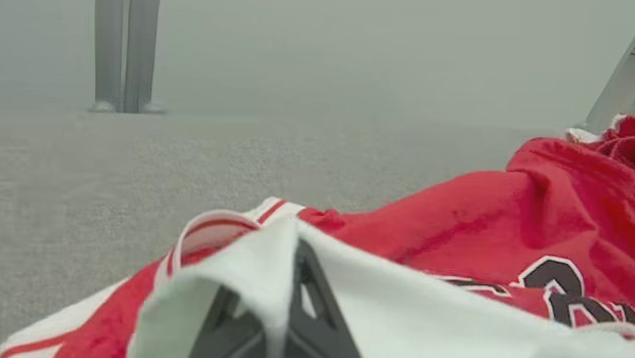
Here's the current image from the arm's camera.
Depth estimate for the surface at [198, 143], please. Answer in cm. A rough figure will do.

Maybe 35 centimeters.

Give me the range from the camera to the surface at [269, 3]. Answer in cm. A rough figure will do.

Its depth is about 71 centimeters.

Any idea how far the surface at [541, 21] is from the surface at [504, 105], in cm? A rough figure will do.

Straight line: 16 centimeters.

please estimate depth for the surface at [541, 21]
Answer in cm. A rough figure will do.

Estimated at 95 centimeters.

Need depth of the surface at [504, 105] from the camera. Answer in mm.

1035 millimeters or so.

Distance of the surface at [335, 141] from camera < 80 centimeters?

Yes.

